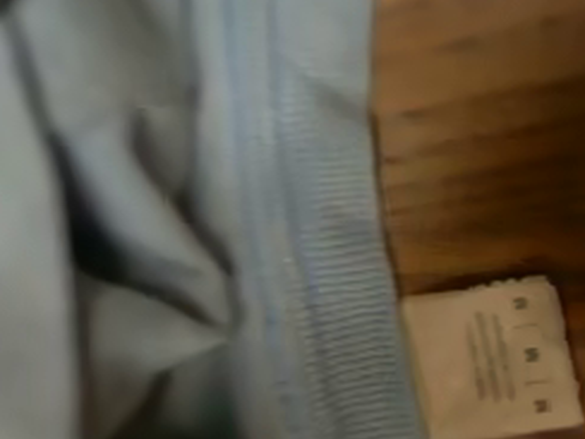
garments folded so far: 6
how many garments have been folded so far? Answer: 6 garments
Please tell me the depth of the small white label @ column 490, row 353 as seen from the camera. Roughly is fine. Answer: Somewhere near 0.13m.
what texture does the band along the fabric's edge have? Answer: it has a ribbed texture made of fine parallel ridges.
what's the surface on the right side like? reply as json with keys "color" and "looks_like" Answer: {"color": "brown", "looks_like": "wood"}
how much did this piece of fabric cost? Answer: can't tell from the photo
